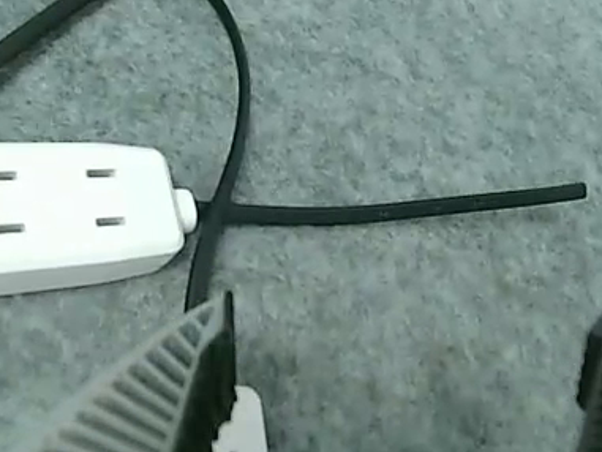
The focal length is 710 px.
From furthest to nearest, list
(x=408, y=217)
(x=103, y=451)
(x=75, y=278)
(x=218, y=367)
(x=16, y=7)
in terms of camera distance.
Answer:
(x=408, y=217) > (x=16, y=7) > (x=75, y=278) > (x=218, y=367) > (x=103, y=451)

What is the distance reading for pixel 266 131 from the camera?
21.1 cm

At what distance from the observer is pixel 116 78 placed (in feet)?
0.646

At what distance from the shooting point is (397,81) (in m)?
0.243

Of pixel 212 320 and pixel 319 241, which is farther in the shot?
pixel 319 241

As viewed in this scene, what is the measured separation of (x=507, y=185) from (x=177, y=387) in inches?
7.00

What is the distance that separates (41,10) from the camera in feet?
0.616

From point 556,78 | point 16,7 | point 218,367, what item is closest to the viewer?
point 218,367

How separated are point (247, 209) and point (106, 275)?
44 millimetres

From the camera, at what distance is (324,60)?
23.2cm

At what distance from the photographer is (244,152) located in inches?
8.09

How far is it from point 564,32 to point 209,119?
0.175 meters

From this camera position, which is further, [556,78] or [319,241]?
[556,78]

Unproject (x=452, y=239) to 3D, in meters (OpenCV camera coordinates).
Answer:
(0.049, 0.004, 0.229)

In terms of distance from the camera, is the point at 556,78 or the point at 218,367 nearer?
the point at 218,367

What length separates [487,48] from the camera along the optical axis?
271mm

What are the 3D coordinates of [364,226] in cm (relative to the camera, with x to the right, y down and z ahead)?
(1.9, 0.0, 21.5)

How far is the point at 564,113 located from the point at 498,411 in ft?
0.420

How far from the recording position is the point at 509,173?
25.1cm

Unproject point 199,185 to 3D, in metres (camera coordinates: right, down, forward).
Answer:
(-0.028, -0.011, 0.195)

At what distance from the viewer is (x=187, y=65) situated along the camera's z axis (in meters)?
0.208

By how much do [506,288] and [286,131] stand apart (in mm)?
87

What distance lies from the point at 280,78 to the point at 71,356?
10.5 cm
